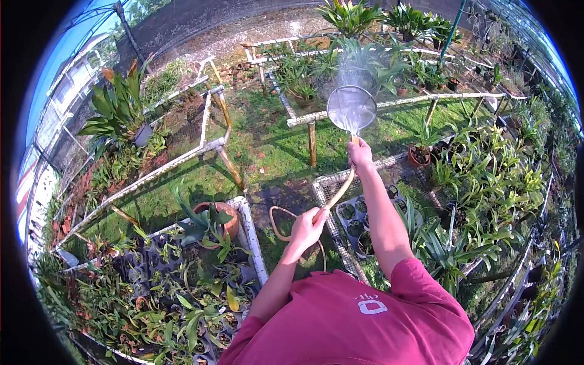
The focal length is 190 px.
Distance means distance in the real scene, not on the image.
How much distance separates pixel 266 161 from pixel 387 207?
1578 millimetres

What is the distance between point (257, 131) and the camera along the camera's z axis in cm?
206.2

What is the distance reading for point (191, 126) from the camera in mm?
2172

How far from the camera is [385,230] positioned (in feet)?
1.358

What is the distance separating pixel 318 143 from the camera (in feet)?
6.448

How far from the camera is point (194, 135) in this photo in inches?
84.50

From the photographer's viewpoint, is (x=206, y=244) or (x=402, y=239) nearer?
(x=402, y=239)

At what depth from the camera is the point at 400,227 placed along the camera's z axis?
39.9 centimetres

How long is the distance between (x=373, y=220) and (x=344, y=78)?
50.84 inches

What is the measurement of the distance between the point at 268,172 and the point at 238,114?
1057mm

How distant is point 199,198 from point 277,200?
847 mm

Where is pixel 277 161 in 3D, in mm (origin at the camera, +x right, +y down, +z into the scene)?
(-250, -259, 1862)

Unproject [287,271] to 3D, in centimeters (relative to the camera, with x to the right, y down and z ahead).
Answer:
(-3.7, 20.6, 42.5)

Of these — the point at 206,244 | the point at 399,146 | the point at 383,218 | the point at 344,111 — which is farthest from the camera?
the point at 399,146

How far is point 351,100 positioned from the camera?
649 mm

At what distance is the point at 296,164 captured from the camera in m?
1.856

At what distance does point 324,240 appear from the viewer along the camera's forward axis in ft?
4.856

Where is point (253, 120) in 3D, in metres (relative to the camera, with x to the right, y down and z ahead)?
(-0.601, -0.813, 2.144)

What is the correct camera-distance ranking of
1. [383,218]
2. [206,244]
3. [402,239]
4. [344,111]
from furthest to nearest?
[206,244]
[344,111]
[383,218]
[402,239]

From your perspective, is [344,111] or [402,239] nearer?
[402,239]

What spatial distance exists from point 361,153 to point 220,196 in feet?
5.006

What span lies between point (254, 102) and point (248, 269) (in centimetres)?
215.4

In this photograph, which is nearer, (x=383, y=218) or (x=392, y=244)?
(x=392, y=244)
